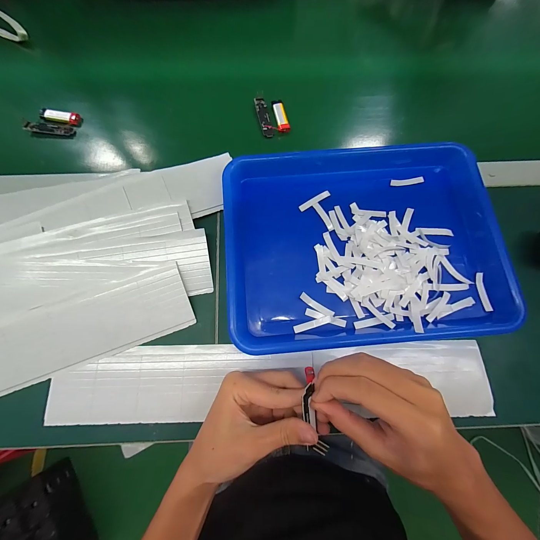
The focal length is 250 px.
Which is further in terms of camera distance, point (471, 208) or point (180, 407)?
point (471, 208)

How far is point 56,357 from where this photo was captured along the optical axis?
283mm

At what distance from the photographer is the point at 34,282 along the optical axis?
11.32 inches

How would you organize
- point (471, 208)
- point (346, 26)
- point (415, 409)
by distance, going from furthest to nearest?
point (346, 26) → point (471, 208) → point (415, 409)

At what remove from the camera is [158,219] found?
12.46 inches

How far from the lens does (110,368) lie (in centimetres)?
29.1

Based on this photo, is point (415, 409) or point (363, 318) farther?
point (363, 318)

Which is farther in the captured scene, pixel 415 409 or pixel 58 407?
pixel 58 407

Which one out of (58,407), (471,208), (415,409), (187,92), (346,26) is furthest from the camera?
(187,92)

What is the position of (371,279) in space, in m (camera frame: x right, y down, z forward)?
(0.124, 0.012, 0.311)

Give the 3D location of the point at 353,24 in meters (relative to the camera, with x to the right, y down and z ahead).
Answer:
(0.184, -0.542, 0.561)

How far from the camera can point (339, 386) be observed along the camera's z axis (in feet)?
0.63

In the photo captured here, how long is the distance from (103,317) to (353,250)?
308 millimetres

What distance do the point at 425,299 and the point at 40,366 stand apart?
448mm

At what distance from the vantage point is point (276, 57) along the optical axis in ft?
2.07

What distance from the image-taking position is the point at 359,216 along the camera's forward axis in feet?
1.10

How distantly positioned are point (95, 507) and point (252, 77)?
56.02 inches

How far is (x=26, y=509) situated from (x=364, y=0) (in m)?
1.66

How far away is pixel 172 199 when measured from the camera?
32.4 cm

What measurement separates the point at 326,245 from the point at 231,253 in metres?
0.12

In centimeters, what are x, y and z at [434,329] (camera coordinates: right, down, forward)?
(19.2, 6.9, 29.7)

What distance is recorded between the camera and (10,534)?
2.592 ft

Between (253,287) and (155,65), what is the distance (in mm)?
662
